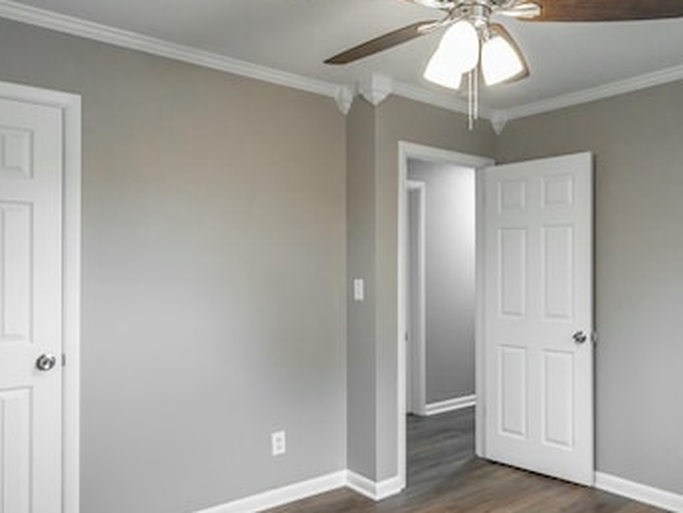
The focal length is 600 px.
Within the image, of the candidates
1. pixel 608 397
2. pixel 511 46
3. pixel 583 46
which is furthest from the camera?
pixel 608 397

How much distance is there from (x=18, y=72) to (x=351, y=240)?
71.5 inches

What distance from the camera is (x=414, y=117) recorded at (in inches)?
143

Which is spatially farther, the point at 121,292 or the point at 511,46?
the point at 121,292

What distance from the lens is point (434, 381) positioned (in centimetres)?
533

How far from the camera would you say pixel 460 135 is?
3884 millimetres

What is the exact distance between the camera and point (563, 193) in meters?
3.54

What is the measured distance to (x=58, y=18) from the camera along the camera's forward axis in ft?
9.07

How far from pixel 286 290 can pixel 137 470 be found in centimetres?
116

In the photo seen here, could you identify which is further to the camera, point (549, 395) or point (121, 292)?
point (549, 395)

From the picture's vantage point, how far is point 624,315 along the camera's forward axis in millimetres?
3306

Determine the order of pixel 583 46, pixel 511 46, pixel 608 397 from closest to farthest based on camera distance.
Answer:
pixel 511 46
pixel 583 46
pixel 608 397

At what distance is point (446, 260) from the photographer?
5432 mm

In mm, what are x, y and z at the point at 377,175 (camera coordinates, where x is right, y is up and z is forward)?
(220, 467, 3455)

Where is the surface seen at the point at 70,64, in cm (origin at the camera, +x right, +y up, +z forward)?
(-118, 85, 283)

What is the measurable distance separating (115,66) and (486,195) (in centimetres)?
232

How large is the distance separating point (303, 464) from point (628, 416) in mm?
1910

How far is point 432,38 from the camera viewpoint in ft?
9.35

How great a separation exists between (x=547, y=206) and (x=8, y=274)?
2.86 meters

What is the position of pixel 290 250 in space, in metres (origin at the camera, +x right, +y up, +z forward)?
(-0.28, 0.03, 3.45)

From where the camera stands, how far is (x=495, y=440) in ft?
12.9

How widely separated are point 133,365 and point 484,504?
2.01 m

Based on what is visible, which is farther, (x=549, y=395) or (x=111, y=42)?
(x=549, y=395)
